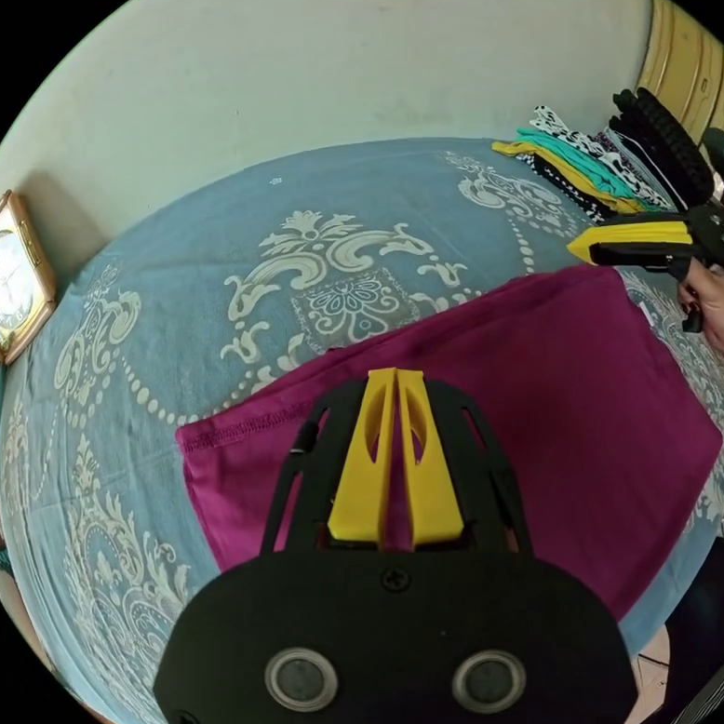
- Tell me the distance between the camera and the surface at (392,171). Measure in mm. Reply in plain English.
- From where the picture was taken, the surface at (392,171) is about 399 millimetres away.
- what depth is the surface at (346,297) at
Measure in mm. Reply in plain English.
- The camera sees the surface at (346,297) at a depth of 265 millimetres.
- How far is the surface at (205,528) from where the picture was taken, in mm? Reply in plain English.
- The surface at (205,528) is at a depth of 165 millimetres.
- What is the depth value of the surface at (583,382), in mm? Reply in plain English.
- In this image, the depth of the surface at (583,382) is roughly 186 millimetres.
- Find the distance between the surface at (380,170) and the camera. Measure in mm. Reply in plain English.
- The camera depth at the surface at (380,170) is 401 millimetres.
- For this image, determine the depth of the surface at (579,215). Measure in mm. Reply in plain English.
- The z-distance from the camera to the surface at (579,215) is 353 millimetres.
